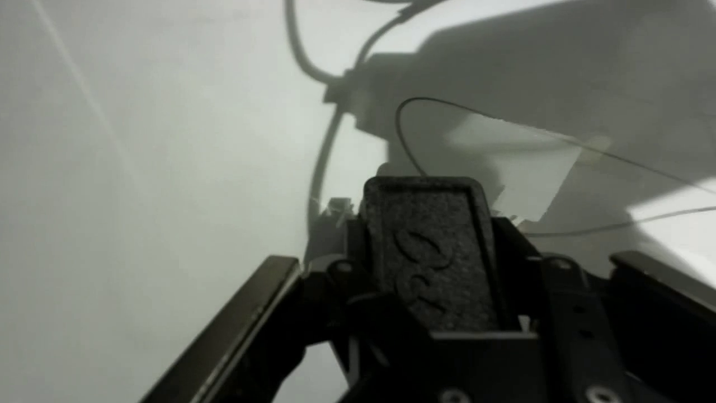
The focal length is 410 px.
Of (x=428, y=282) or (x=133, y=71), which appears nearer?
(x=428, y=282)

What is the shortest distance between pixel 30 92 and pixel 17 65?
3.6cm

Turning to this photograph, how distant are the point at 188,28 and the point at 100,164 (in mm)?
136

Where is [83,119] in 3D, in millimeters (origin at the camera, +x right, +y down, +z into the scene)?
(-163, -49, 245)

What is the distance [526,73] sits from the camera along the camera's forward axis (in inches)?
10.91

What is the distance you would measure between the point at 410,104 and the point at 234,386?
0.207m

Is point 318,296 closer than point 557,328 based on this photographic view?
No

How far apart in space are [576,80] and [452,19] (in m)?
0.105

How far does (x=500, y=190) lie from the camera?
21.2cm

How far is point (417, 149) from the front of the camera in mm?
230

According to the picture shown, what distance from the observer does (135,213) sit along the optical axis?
0.665 ft

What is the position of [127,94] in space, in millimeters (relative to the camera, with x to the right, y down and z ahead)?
(-145, -68, 260)

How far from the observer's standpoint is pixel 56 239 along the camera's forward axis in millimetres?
194

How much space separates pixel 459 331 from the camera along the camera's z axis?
0.424 ft

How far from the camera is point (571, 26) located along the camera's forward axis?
318 mm

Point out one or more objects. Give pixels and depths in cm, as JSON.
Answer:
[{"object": "dark rectangular eraser", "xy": [424, 210], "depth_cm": 15.8}]

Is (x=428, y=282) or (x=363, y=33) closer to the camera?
(x=428, y=282)

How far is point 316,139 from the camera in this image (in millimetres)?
234
